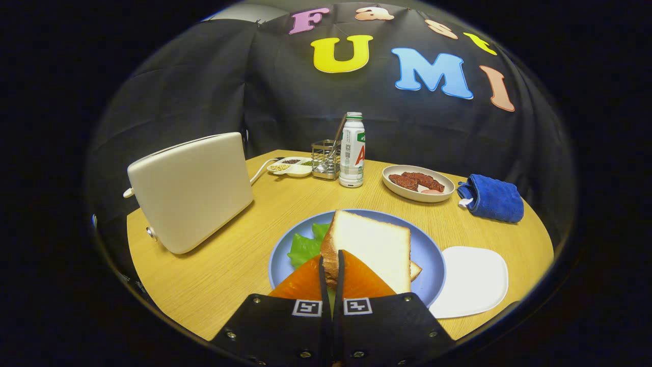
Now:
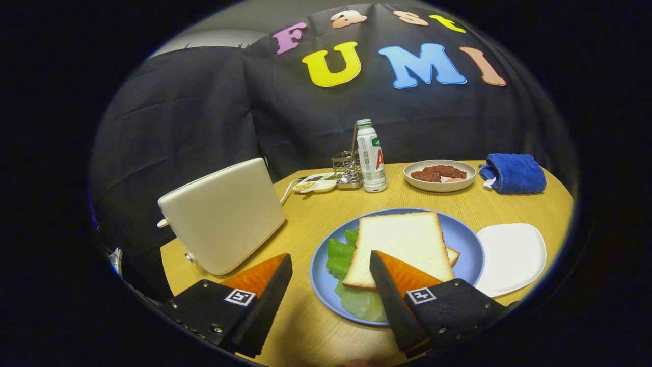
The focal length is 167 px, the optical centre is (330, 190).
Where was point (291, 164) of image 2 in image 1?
[271, 142]
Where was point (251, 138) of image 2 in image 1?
[238, 110]
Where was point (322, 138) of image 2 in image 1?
[308, 123]
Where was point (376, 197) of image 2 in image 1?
[349, 193]
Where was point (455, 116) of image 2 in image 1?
[448, 129]
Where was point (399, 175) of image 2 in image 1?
[377, 175]
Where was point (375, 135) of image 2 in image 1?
[362, 130]
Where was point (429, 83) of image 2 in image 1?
[432, 90]
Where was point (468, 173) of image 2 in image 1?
[446, 187]
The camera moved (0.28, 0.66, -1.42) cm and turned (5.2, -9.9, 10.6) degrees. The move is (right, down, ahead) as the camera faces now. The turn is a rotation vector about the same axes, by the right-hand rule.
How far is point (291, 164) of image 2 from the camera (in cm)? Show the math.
In image 1: (271, 142)
Lens distortion: too large to triangulate
Depth ≈ 96.8 cm
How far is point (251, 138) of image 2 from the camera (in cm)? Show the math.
In image 1: (238, 110)
Lens distortion: too large to triangulate
Depth ≈ 96.0 cm
